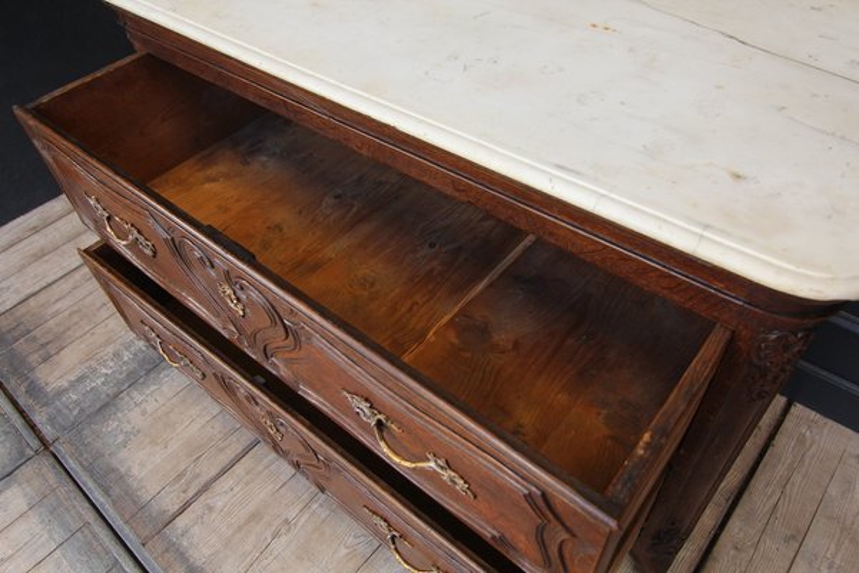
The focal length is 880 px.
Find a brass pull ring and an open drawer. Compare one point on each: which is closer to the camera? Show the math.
Brass pull ring: pixel (398, 459), depth ≈ 94.8 cm
Open drawer: pixel (391, 307), depth ≈ 116.5 cm
Comparison: 94.8 < 116.5
Closer: brass pull ring
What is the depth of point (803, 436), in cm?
137.6
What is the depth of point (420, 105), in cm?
89.9
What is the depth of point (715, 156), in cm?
83.1
